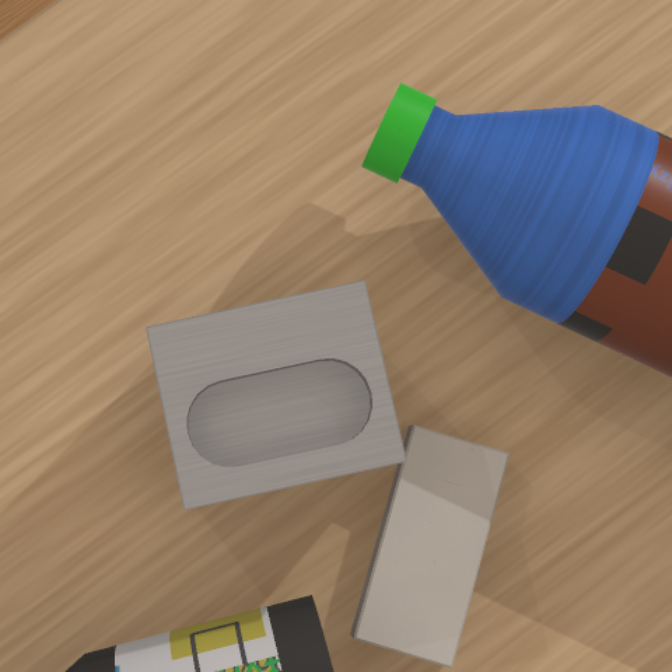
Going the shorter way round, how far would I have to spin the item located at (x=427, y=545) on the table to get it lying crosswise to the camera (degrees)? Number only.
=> 74
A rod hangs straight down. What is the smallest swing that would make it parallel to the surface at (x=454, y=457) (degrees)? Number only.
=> 90
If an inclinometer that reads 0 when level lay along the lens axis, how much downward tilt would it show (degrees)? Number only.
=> 82
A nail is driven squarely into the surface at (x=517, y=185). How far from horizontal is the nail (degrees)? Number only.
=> 58
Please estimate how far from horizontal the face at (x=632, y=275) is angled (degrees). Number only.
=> 32
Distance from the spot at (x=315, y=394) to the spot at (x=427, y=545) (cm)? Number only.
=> 7.9
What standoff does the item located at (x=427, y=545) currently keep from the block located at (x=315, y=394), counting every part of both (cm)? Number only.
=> 0.5
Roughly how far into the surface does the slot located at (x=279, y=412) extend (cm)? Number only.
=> 0.7
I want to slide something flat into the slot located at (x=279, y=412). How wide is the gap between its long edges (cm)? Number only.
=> 2.5
